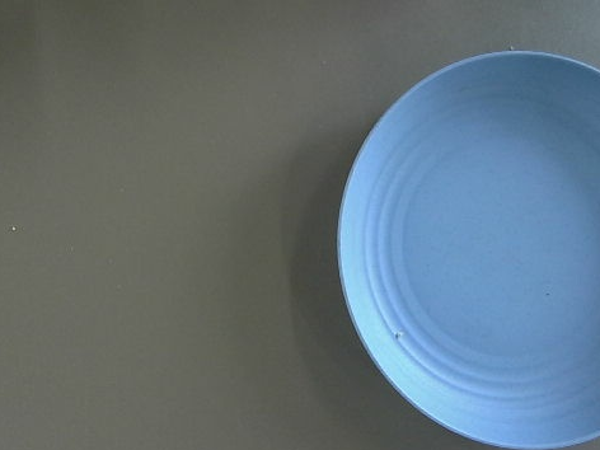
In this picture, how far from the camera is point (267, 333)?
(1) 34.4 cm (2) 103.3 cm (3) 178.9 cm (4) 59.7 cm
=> (1)
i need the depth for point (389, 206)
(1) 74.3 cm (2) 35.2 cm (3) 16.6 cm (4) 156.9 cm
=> (2)
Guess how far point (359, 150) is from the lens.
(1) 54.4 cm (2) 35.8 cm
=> (2)
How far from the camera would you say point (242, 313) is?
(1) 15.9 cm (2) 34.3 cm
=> (2)
